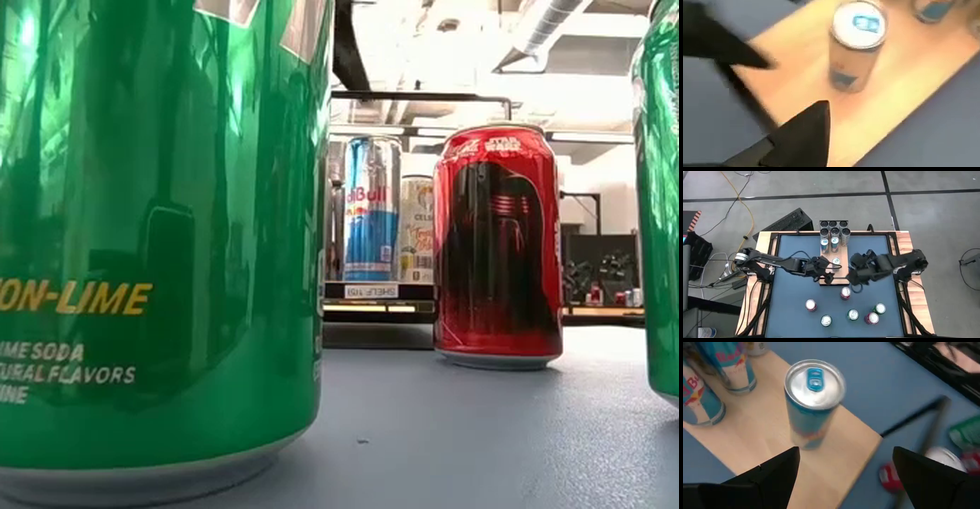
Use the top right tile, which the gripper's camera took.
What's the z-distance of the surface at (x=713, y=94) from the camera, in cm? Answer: 41.4cm
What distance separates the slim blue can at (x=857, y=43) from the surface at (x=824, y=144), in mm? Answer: 159mm
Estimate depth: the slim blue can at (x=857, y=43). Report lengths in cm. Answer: 24.4cm
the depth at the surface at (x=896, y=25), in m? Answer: 0.406m
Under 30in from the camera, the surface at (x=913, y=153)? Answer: yep
